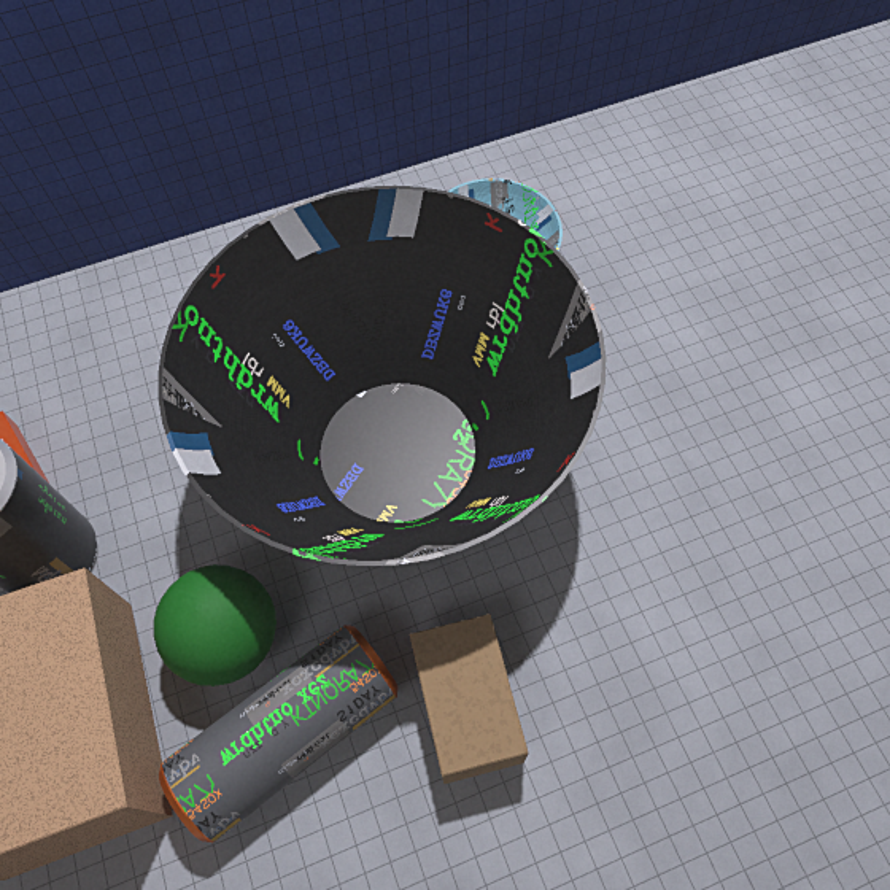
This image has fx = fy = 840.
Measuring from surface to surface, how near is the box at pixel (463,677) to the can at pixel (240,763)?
about 0.5 inches
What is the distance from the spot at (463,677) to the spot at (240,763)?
about 5.1 inches
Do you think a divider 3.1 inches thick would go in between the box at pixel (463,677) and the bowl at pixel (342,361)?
no
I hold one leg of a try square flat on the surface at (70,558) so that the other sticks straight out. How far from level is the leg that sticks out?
about 0°
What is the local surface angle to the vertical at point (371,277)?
about 30°
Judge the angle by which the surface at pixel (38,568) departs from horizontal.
about 90°
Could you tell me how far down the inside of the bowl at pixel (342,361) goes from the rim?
about 4.9 inches
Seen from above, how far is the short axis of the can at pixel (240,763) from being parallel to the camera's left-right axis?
about 55°
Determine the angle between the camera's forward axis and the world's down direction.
about 27°
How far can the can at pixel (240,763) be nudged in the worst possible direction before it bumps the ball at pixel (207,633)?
about 0.5 inches
